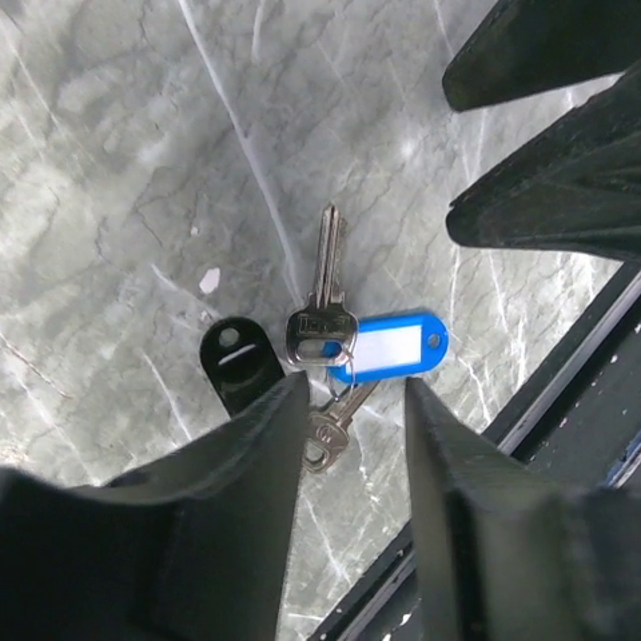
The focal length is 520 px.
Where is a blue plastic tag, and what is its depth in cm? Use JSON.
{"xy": [409, 343], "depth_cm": 19.2}
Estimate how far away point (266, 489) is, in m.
0.095
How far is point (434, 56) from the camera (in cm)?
16.9
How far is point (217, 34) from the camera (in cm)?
13.8
